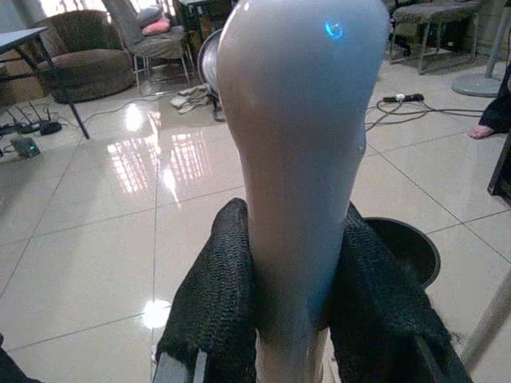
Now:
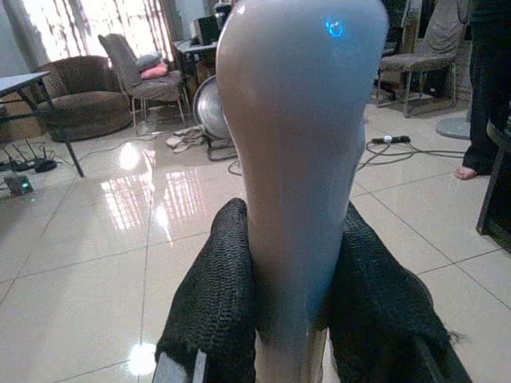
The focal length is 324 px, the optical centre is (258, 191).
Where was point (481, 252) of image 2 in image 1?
[491, 212]
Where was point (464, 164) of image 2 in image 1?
[480, 123]
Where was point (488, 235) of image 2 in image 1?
[499, 196]
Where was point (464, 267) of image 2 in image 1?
[472, 227]
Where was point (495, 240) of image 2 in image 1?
[506, 201]
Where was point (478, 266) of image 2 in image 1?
[488, 226]
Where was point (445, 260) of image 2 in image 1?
[454, 220]
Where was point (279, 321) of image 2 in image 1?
on the gripper
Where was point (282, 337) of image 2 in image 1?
on the gripper
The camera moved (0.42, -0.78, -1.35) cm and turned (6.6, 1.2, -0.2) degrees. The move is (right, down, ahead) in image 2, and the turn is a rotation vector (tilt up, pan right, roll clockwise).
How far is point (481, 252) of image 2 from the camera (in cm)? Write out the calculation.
Match in image 1: (491, 212)
Lens distortion: small
Without the rotation = (491, 212) rotated by (-6.6, -1.2, 0.2) degrees = (484, 250)
Disparity in x = 484 − 481 = 3 px, too small to triangulate
Depth ≈ 113.5 cm
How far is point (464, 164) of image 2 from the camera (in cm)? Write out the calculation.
Match in image 1: (480, 123)
Lens distortion: small
Without the rotation = (480, 123) rotated by (-6.6, -1.2, 0.2) degrees = (467, 163)
Disparity in x = 467 − 464 = 3 px, too small to triangulate
Depth ≈ 157.1 cm
